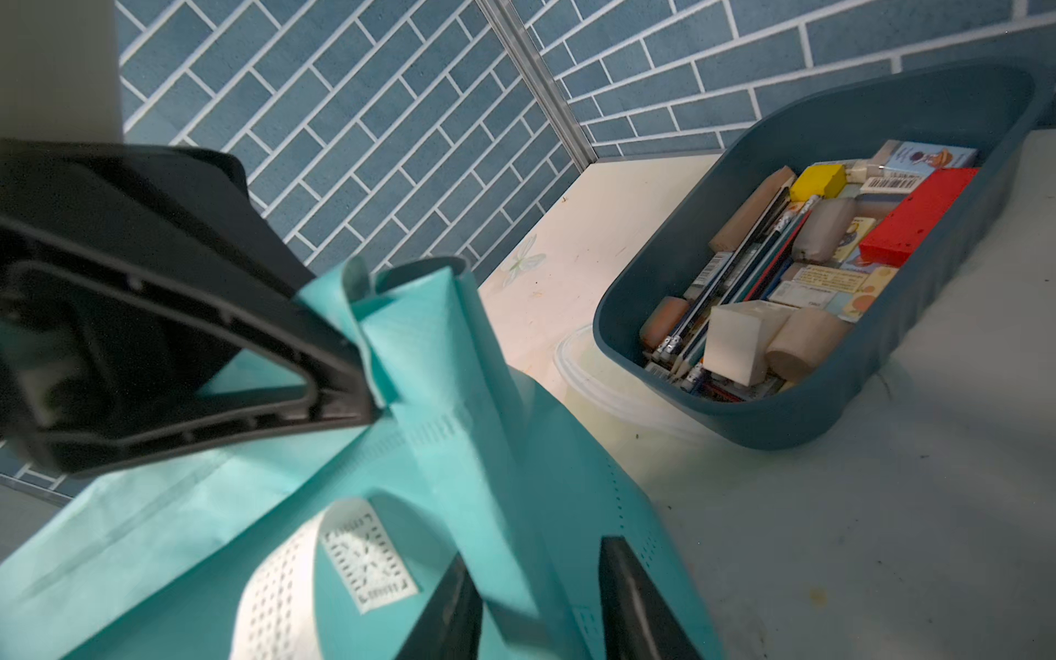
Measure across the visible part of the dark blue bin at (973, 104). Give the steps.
Real size ≈ 17.9 cm
Edges: (738, 139), (934, 299)
Size in the image = √((934 - 738)² + (299 - 139)²) = 253 px
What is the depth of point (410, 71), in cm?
60.1
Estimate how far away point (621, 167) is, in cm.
59.9
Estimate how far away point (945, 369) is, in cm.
19.1
